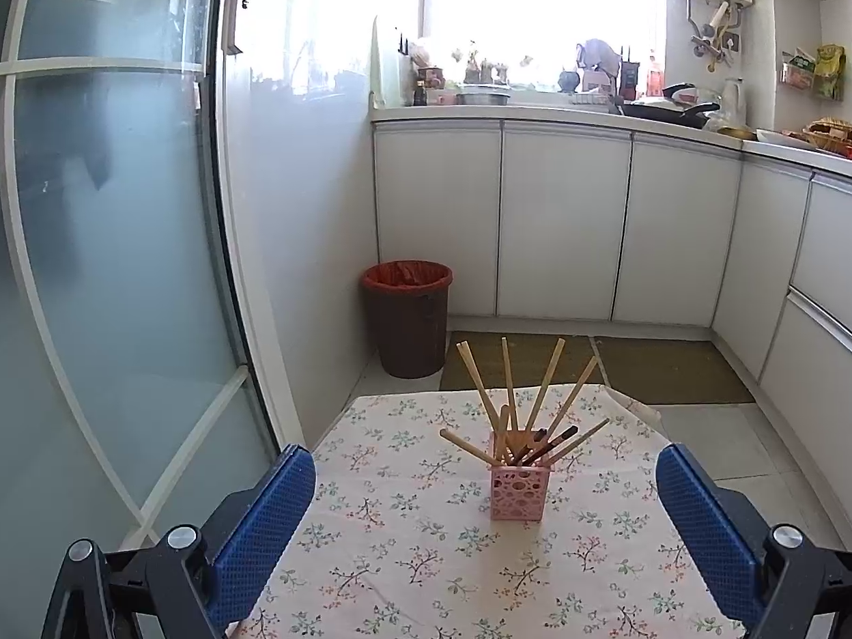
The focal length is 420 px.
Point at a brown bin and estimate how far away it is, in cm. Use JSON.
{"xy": [408, 317], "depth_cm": 115.4}
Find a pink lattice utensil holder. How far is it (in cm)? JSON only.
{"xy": [519, 493], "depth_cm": 48.5}
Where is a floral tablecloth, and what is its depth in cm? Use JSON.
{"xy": [420, 604], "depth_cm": 39.3}
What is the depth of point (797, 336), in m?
0.899
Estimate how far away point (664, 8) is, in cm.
131.6
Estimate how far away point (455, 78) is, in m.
1.580
